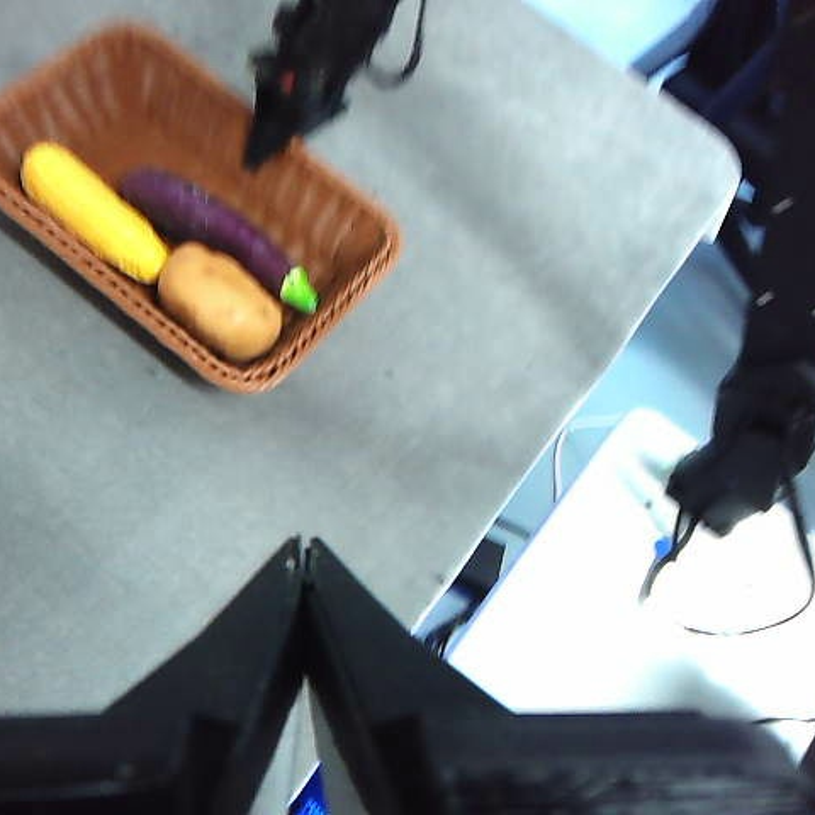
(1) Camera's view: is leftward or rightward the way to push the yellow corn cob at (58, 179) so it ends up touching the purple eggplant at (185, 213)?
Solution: rightward
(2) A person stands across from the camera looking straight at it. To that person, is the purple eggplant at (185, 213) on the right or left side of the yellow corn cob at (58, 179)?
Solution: left
